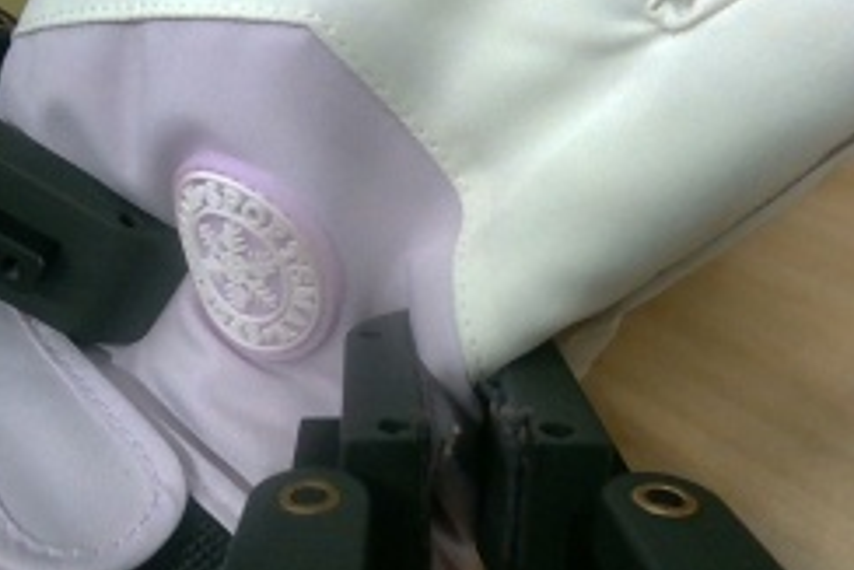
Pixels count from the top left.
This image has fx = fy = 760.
How far into the scene is the round embossed badge, counting from the camera, in centimetres?
9.6 centimetres
What is the length of the round embossed badge at its widest or tallest, whichever is longer, in centimetres?
2.5 centimetres
